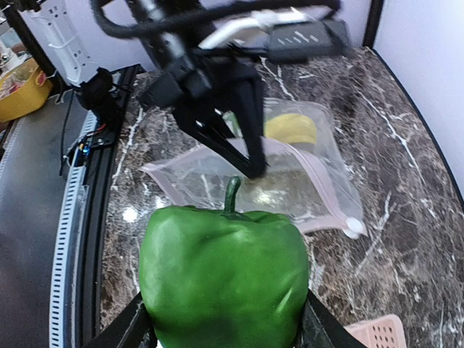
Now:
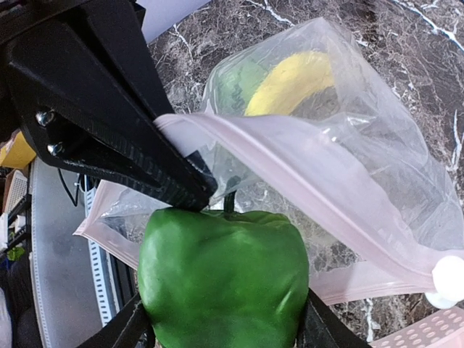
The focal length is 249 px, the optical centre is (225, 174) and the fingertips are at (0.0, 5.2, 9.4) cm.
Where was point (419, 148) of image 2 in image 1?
[358, 206]
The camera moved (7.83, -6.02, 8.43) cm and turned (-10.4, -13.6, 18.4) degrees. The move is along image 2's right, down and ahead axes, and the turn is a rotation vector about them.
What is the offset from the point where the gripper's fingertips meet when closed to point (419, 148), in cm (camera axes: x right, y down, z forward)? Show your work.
In image 1: (358, 206)
Lens distortion: too large to triangulate
Estimated depth ≈ 22.2 cm
Right of the camera ≈ 22.1 cm
Down from the camera ≈ -3.0 cm
Offset = (right, down, depth) − fingertips = (22.1, -3.0, 22.2) − (0.0, 5.2, 9.4) = (22.1, -8.2, 12.8) cm
Would closing now pinch that exact spot? no
